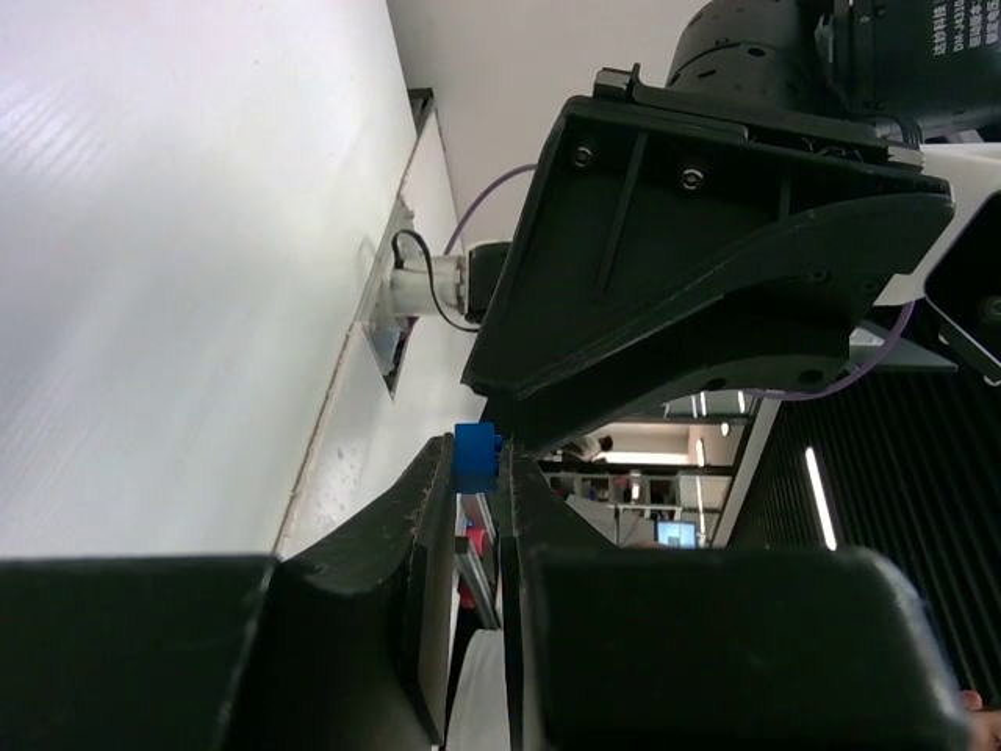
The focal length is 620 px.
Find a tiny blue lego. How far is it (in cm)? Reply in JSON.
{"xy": [477, 441], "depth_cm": 14.2}
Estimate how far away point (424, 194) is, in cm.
80.0
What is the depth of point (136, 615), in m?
0.03
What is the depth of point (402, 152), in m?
0.73
